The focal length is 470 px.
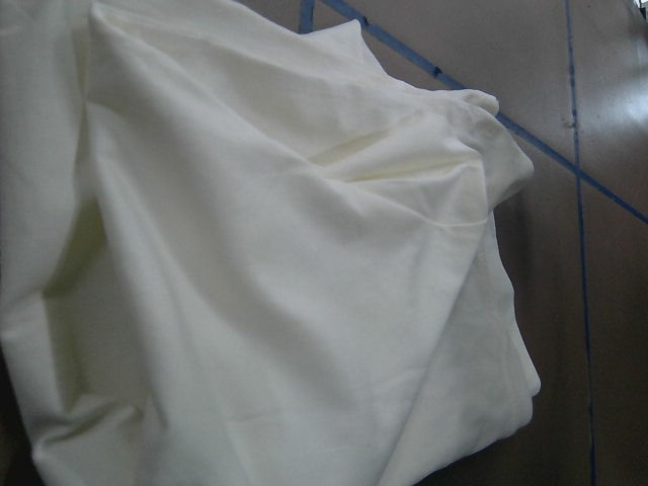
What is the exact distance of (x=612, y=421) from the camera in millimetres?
512

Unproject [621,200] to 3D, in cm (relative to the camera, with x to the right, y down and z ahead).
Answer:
(39.4, -6.0, 62.4)

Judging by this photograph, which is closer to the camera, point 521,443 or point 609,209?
point 521,443

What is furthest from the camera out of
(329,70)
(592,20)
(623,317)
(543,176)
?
(592,20)

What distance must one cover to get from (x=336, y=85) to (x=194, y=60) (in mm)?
80

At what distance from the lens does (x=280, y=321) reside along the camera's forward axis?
21.3 centimetres

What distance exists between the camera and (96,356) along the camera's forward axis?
0.569 feet

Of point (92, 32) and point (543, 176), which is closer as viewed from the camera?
point (92, 32)

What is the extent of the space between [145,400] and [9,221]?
81 millimetres

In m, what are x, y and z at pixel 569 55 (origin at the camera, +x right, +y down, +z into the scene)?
(0.293, -0.228, 0.562)

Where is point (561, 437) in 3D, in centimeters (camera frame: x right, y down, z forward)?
(21.5, 17.5, 42.7)

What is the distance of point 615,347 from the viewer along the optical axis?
54.3 cm

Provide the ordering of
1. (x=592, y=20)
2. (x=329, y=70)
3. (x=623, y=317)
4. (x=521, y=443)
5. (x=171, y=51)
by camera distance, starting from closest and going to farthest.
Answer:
(x=171, y=51)
(x=329, y=70)
(x=521, y=443)
(x=623, y=317)
(x=592, y=20)

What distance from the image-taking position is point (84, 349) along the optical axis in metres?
0.171

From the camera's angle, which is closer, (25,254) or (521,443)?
(25,254)

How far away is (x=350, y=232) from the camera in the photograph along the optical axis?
0.241m

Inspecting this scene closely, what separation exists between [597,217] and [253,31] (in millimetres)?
490

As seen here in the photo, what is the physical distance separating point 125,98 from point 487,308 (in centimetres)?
27.9

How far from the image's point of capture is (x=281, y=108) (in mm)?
238

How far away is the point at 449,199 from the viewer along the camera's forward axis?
28.5 cm

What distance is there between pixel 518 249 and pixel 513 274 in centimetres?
2.7

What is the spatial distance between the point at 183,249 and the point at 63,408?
71 millimetres

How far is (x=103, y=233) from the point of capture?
0.179 metres
